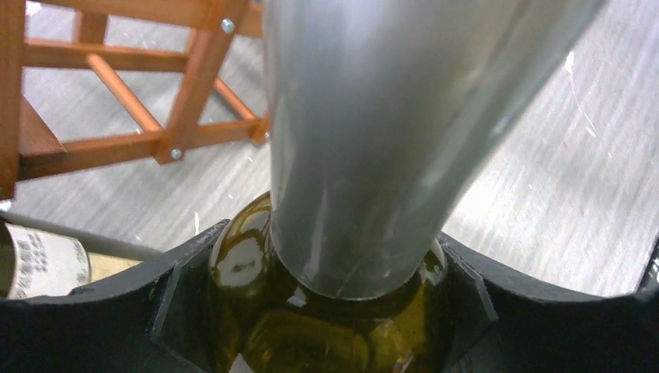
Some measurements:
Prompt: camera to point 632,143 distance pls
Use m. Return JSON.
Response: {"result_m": 0.354}

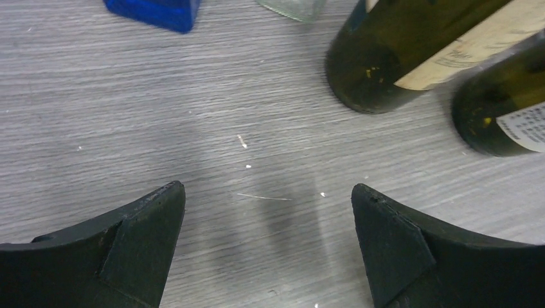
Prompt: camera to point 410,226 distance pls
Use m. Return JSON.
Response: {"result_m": 0.087}

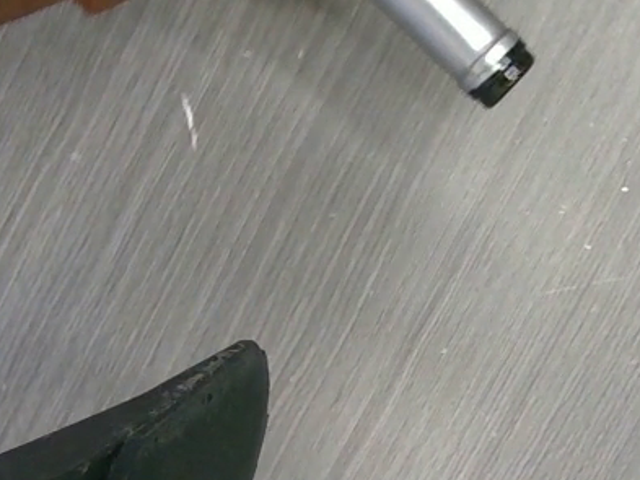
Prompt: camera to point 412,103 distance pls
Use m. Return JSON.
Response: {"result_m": 0.344}

